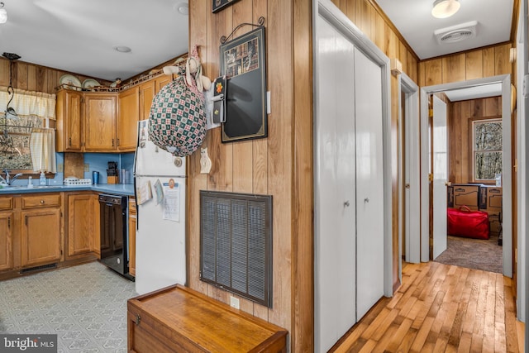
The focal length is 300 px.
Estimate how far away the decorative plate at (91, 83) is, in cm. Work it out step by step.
Opposite edges: (82, 86), (100, 83)
Actual span: about 26.0 cm
Span in pixels = sqrt((100 - 82)^2 + (86 - 83)^2) = 18 px
Distance = focal length * actual span / span in pixels = 300 * 26.0 / 18 = 433.3 cm
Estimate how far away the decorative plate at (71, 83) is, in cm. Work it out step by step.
Opposite edges: (59, 79), (81, 84)
Actual span: about 31.4 cm
Span in pixels = sqrt((81 - 59)^2 + (84 - 79)^2) = 23 px
Distance = focal length * actual span / span in pixels = 300 * 31.4 / 23 = 409.6 cm
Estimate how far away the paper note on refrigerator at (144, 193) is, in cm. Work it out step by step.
Opposite edges: (143, 179), (144, 203)
Actual span: about 19.4 cm
Span in pixels = sqrt((144 - 143)^2 + (203 - 179)^2) = 24 px
Distance = focal length * actual span / span in pixels = 300 * 19.4 / 24 = 242.5 cm
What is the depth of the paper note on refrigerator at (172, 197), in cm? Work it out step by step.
Opposite edges: (171, 178), (172, 221)
Actual span: about 31.6 cm
Span in pixels = sqrt((172 - 171)^2 + (221 - 178)^2) = 43 px
Distance = focal length * actual span / span in pixels = 300 * 31.6 / 43 = 220.5 cm
